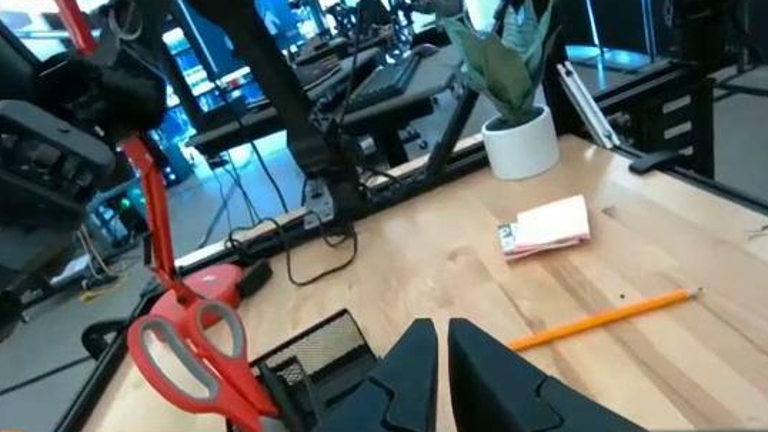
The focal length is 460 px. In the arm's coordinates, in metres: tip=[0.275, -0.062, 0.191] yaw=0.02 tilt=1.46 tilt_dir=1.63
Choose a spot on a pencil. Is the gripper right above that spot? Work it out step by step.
Pencil: at (680, 295)
Going straight down, the gripper lands: below the picture
Offset right in the picture: about 0.157 m
Offset up in the picture: about 0.215 m
Picture right, in the arm's axes = (cos(yaw), sin(yaw)) = (cos(0.02), sin(0.02)) = (1.000, 0.020)
Picture up, in the arm's axes = (-sin(yaw), cos(yaw)) = (-0.020, 1.000)
Move = offset right * picture right + offset up * picture up = 0.157 * (1.000, 0.020) + 0.215 * (-0.020, 1.000) = (0.153, 0.218) m
Goal = tip + move = (0.275, -0.062) + (0.153, 0.218) = (0.428, 0.156) m
Distance to move = sqrt(0.153^2 + 0.218^2) = 0.266 m
Lined up (within 0.02 m)? 0.266 >= 0.02, so no
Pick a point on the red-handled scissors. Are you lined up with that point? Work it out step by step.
Red-handled scissors: at (239, 399)
Going straight down, the gripper lands: below the picture
Offset right in the picture: about -0.181 m
Offset up in the picture: about 0.167 m
Picture right, in the arm's axes = (cos(yaw), sin(yaw)) = (cos(0.02), sin(0.02)) = (1.000, 0.020)
Picture up, in the arm's axes = (-sin(yaw), cos(yaw)) = (-0.020, 1.000)
Move = offset right * picture right + offset up * picture up = -0.181 * (1.000, 0.020) + 0.167 * (-0.020, 1.000) = (-0.184, 0.163) m
Goal = tip + move = (0.275, -0.062) + (-0.184, 0.163) = (0.091, 0.101) m
Distance to move = sqrt((-0.184)^2 + 0.163^2) = 0.246 m
Lined up (within 0.02 m)? 0.246 >= 0.02, so no
